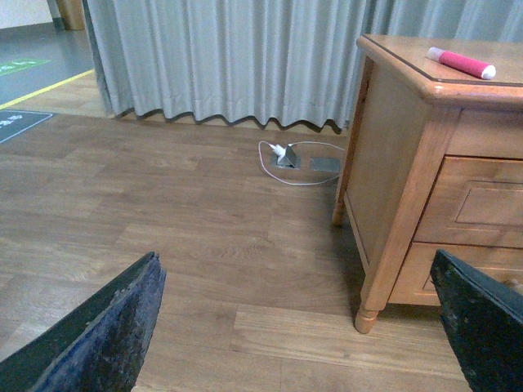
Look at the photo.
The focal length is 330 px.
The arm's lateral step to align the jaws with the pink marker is 0.249 m to the right.
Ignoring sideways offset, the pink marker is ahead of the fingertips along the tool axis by 0.322 m.
